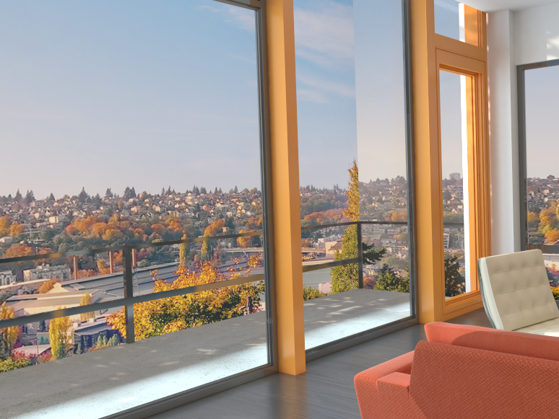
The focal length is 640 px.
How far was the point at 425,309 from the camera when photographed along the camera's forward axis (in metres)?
6.04

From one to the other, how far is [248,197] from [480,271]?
1668 mm

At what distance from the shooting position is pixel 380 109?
5684mm

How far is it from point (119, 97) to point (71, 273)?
3.43 ft

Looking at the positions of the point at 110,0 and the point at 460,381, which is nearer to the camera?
the point at 460,381

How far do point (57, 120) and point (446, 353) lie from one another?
7.96ft

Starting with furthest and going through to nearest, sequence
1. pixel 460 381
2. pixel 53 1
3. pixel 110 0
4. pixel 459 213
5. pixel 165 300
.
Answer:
pixel 459 213 → pixel 165 300 → pixel 110 0 → pixel 53 1 → pixel 460 381

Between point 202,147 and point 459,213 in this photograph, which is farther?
point 459,213

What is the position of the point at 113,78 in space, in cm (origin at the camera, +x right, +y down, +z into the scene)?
(-95, -75, 374)

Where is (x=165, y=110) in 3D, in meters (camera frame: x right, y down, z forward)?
(-0.71, -0.61, 3.99)

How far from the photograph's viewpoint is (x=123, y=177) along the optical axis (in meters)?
3.78

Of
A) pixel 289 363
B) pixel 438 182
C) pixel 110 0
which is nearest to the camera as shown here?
pixel 110 0

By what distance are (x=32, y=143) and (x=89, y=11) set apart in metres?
0.83

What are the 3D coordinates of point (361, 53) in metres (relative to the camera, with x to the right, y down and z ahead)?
(0.70, -1.34, 5.48)

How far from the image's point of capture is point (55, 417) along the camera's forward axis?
11.4 ft

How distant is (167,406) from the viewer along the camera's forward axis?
3962mm

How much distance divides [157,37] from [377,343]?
9.99 feet

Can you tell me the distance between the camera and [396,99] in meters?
5.87

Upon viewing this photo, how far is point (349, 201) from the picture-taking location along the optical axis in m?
5.35

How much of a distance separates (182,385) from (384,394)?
2083 mm

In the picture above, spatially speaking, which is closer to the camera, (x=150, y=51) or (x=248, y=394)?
(x=150, y=51)

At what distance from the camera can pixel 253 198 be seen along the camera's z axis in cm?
455

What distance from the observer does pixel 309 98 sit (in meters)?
4.98
